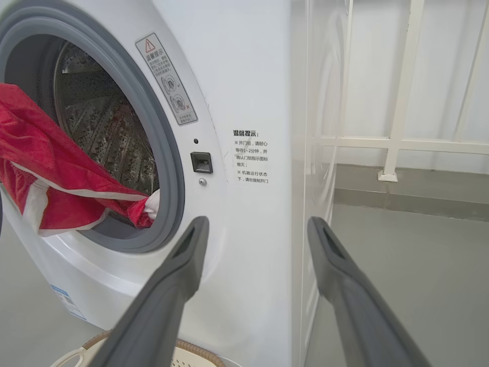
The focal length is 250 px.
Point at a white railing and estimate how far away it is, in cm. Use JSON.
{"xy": [394, 143], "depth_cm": 91.5}
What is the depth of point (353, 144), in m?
0.969
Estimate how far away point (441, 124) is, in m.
0.874
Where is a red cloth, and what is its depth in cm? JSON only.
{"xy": [63, 189], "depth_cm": 29.4}
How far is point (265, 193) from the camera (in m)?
0.217
